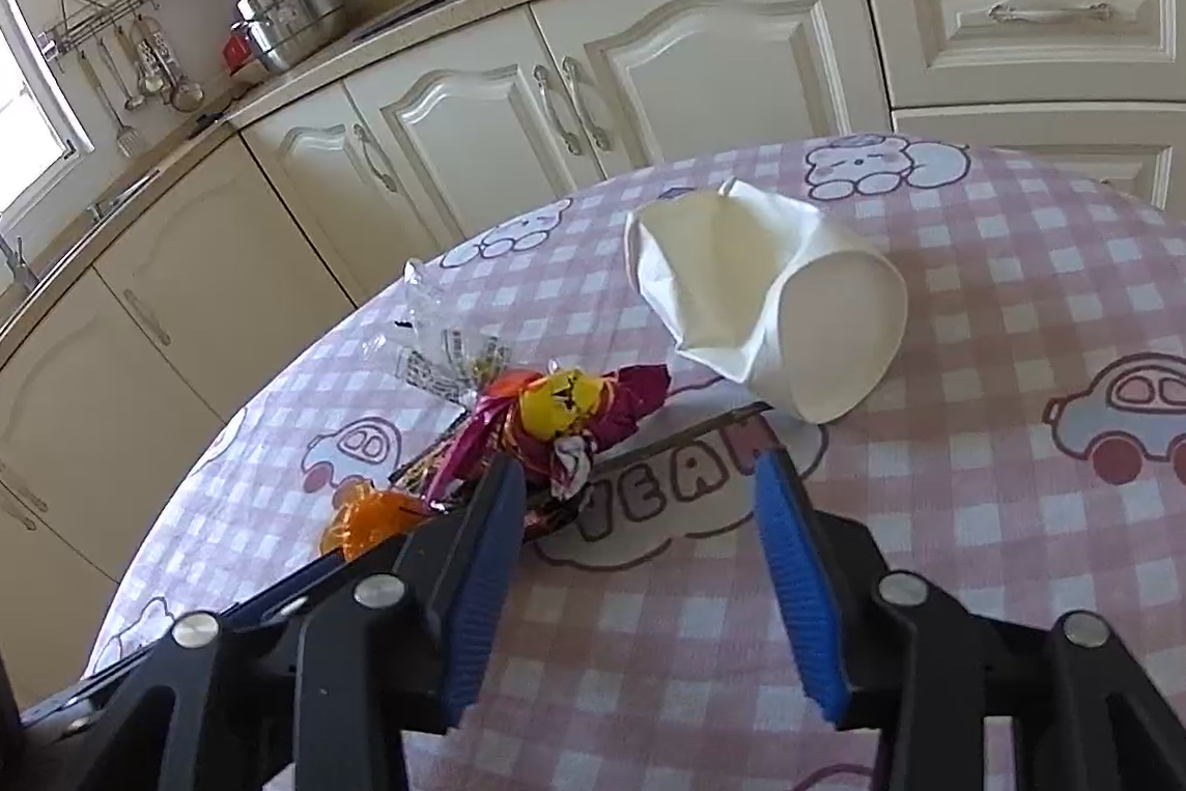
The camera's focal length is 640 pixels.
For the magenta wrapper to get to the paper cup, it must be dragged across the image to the right.
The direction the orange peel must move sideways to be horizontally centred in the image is right.
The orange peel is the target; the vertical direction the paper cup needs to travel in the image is down.
